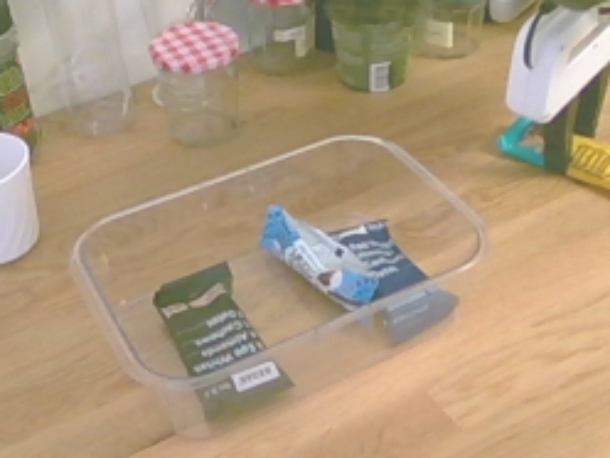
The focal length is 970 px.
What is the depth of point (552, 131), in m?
0.81
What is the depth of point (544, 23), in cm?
70.3
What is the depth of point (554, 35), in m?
0.70
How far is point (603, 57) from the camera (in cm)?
78.1
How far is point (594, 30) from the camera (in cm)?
75.0
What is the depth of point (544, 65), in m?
0.71
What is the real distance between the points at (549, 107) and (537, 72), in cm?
3.3
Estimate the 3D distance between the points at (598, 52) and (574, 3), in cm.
18.7
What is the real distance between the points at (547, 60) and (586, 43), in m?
0.06
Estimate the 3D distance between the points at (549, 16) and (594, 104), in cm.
16.0
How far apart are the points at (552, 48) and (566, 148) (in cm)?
14.2
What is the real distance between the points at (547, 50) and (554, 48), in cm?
0.5
